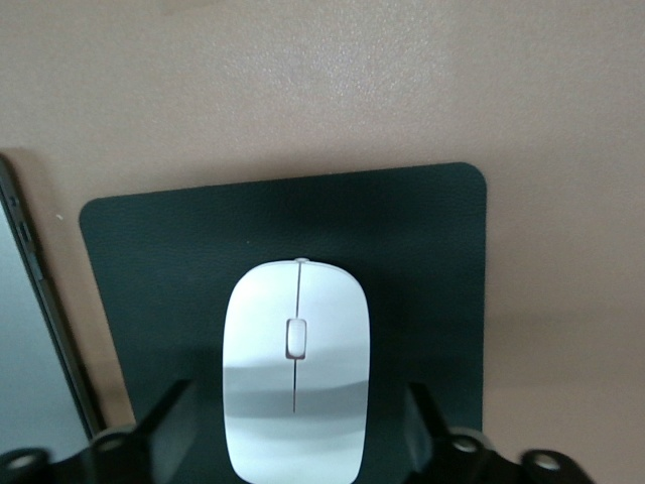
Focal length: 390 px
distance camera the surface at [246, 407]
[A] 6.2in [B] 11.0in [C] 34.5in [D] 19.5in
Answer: A
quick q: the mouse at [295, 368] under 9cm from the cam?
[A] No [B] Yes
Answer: A
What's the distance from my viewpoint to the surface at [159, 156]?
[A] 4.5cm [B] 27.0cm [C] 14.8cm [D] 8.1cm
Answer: C
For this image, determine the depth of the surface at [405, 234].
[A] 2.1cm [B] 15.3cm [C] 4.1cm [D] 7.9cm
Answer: B
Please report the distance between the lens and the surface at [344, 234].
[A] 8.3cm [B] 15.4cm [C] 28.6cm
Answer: B
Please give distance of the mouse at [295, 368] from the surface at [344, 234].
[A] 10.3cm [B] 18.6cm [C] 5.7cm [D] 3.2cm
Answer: C
